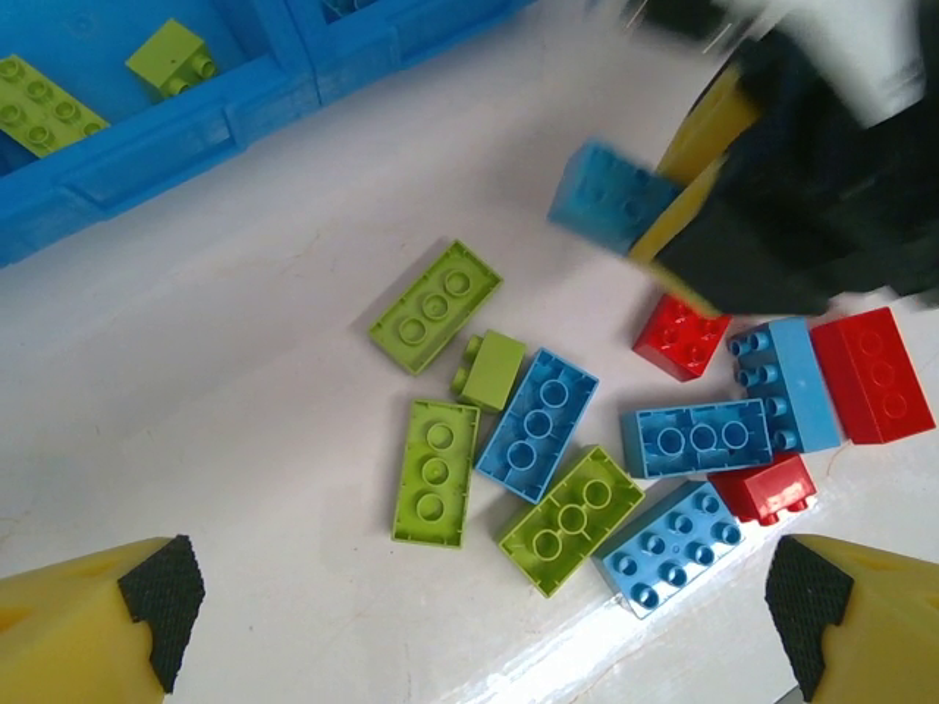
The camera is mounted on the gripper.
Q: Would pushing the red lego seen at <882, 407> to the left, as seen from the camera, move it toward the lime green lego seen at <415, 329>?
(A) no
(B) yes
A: B
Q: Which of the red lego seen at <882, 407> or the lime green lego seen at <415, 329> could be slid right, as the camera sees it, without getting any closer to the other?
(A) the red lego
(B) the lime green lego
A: A
